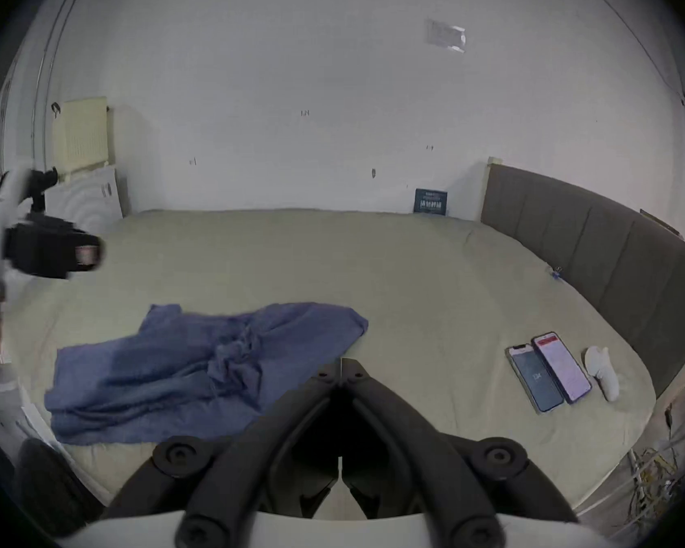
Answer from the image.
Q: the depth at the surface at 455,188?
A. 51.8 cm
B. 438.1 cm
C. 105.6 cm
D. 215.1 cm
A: C
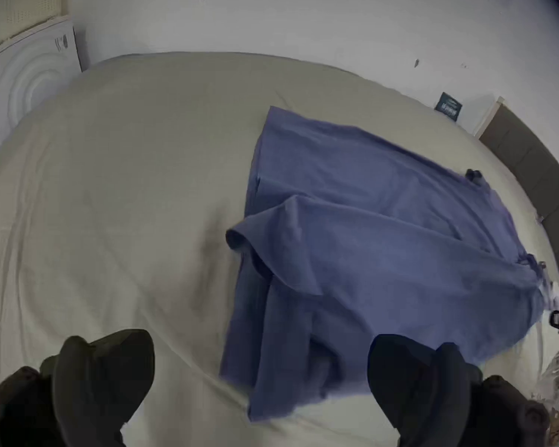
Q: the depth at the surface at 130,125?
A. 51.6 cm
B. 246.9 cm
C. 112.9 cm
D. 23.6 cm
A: D
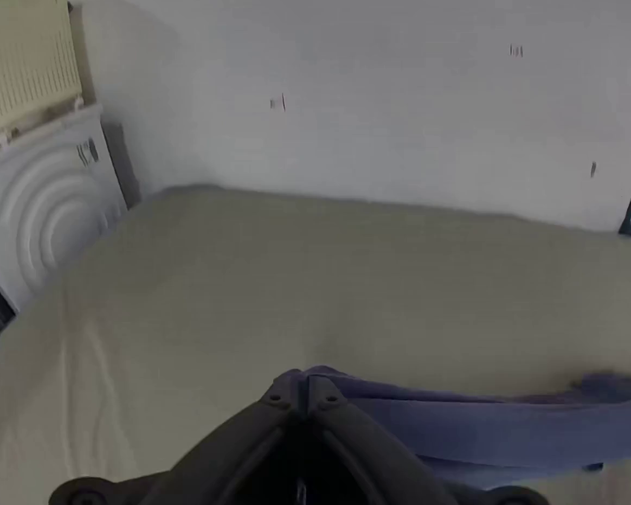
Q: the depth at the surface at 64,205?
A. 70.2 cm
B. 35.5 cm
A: A
